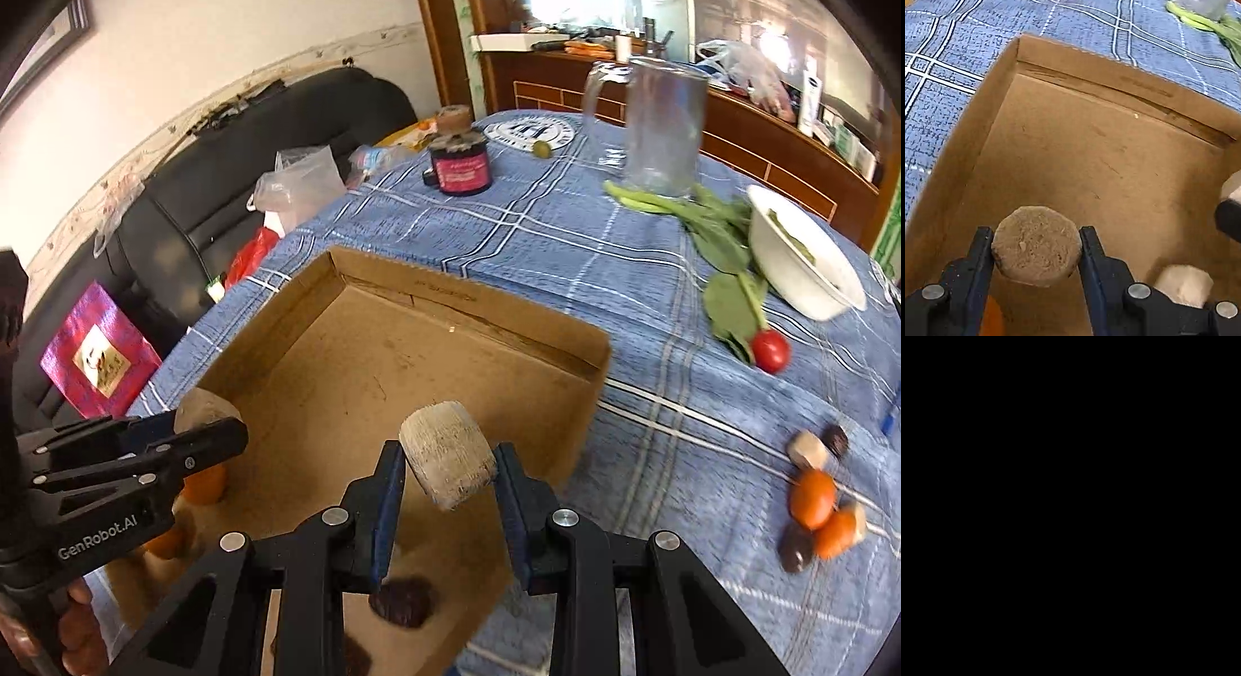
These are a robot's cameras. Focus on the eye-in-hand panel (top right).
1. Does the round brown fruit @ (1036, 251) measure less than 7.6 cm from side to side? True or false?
true
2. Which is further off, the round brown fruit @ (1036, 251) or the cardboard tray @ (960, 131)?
the cardboard tray
